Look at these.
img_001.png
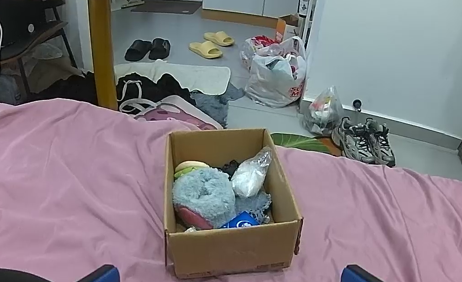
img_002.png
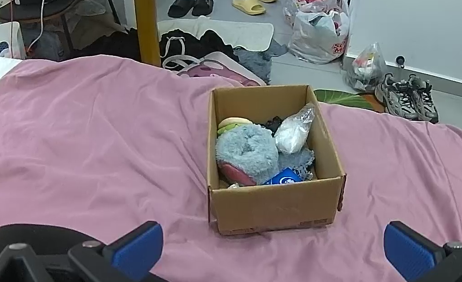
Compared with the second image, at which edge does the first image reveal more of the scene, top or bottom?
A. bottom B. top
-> B.
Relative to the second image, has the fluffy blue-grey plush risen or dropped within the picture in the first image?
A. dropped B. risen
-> A.
